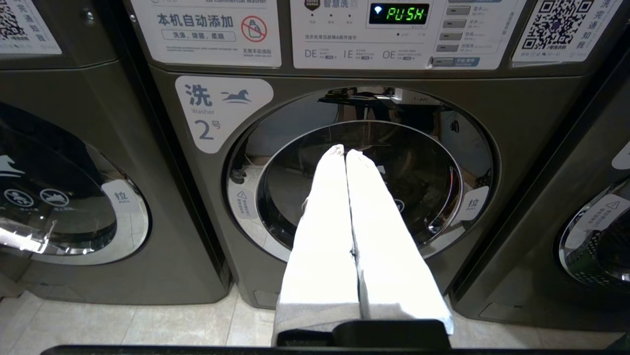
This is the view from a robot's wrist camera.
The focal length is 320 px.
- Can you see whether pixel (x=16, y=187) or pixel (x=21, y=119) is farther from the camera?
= pixel (x=16, y=187)
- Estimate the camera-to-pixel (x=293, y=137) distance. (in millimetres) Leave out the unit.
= 546
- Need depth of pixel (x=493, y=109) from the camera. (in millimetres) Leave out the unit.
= 491
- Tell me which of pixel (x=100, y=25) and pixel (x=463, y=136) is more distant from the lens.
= pixel (x=463, y=136)
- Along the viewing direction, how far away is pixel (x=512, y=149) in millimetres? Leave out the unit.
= 555
